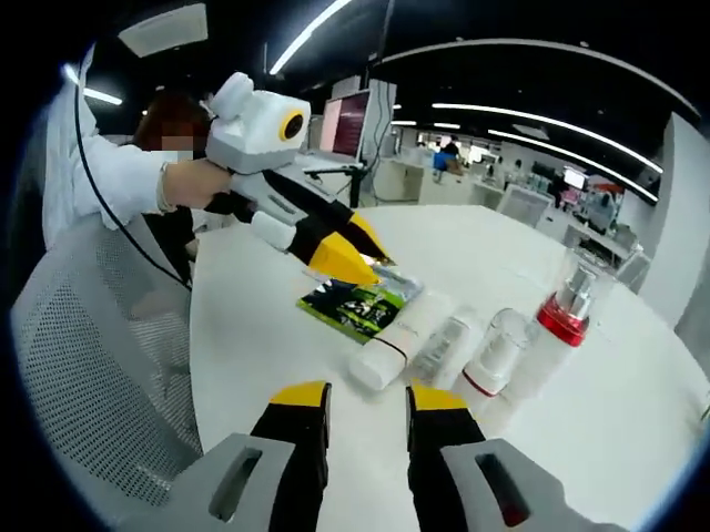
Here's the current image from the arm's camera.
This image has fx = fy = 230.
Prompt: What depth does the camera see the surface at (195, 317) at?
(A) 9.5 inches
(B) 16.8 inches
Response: (A)

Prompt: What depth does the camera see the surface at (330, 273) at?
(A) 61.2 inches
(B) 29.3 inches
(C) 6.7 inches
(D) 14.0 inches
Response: (C)

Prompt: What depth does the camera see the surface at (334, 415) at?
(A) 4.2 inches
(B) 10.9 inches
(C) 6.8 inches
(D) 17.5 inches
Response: (C)

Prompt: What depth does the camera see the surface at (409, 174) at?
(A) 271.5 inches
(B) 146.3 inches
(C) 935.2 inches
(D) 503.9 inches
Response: (B)

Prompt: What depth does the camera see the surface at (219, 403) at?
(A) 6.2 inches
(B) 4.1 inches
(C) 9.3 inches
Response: (A)

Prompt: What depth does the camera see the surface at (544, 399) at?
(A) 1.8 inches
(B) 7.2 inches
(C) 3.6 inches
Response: (B)

